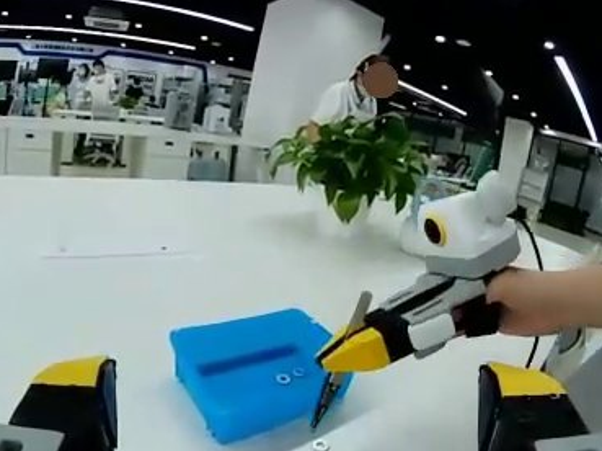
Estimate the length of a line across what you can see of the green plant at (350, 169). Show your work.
Physical span ~ 34.5 cm
Edge pixels: (297, 181), (427, 153)
Span in the image = sqrt((427 - 297)**2 + (181 - 153)**2) = 133 px
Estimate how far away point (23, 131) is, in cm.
183.6
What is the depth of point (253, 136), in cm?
354.6
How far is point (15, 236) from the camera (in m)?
0.48
